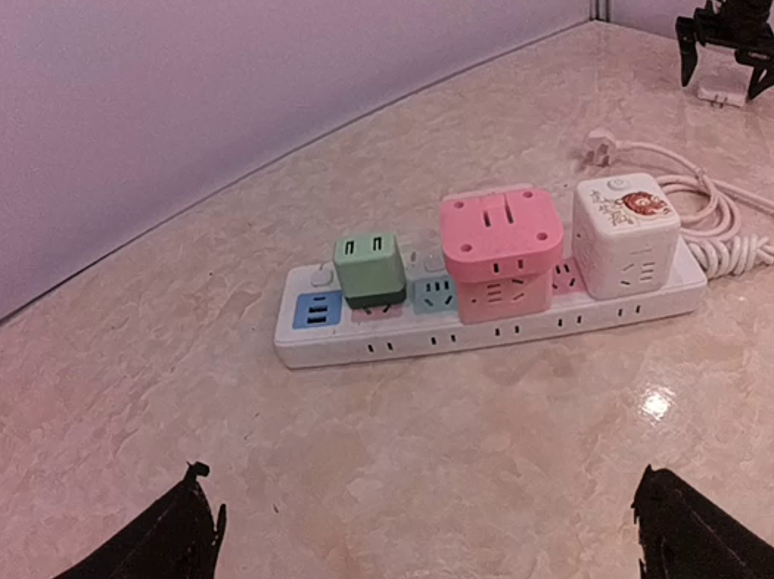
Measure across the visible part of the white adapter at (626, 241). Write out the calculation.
True span ≈ 7.5 cm
Endpoints: (617, 177), (635, 294)
Span in the image = √((635 - 617)² + (294 - 177)²) = 118 px
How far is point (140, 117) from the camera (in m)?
0.500
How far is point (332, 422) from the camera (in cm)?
31.8
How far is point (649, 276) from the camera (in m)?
0.309
